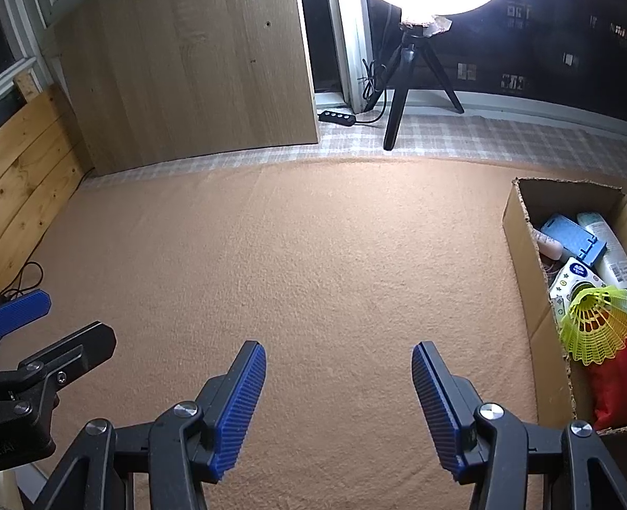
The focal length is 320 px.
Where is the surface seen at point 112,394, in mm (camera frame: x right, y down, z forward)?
(-250, 166, 310)

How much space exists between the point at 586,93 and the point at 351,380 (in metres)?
0.821

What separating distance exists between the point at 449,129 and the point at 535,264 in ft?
1.089

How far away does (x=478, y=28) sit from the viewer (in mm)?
426

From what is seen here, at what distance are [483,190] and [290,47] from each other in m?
0.338

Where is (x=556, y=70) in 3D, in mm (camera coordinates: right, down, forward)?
(524, -416, 466)

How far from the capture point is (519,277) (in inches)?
10.93

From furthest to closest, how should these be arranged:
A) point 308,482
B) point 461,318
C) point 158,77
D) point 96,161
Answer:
point 96,161 → point 158,77 → point 461,318 → point 308,482

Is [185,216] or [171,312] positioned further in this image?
[185,216]

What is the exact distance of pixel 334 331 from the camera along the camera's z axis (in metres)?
0.301

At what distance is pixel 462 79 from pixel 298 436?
65.2 centimetres

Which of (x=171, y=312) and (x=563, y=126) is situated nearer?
(x=171, y=312)

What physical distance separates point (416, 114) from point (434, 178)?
19.2 centimetres

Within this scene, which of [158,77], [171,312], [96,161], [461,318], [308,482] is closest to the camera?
[308,482]

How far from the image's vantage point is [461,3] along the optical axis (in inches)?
10.93

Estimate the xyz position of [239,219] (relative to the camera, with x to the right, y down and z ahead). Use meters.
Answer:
(-0.101, -0.049, 0.427)

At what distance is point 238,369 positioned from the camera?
0.097 m

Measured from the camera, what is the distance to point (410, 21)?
0.346 meters

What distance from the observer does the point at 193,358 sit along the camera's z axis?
12.52 inches

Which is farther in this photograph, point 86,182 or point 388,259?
point 86,182

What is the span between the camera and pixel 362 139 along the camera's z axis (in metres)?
0.495

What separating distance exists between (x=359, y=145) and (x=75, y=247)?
1.826 feet

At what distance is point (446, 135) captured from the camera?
0.469 m
